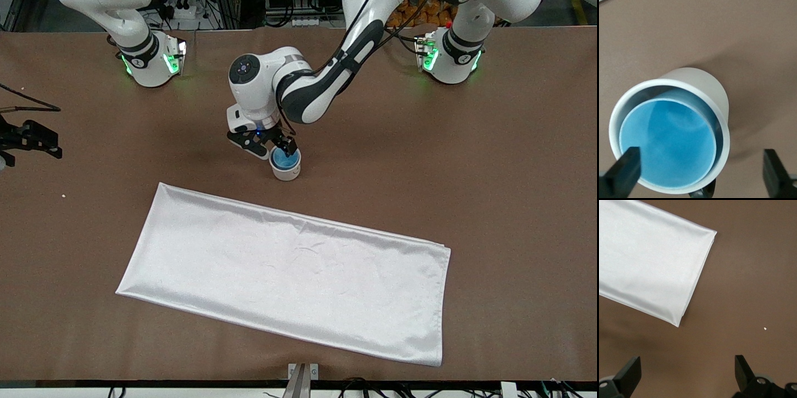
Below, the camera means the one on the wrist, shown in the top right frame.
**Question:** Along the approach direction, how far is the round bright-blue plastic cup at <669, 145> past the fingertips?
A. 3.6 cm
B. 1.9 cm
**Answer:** A

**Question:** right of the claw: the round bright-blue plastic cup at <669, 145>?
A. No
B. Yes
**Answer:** A

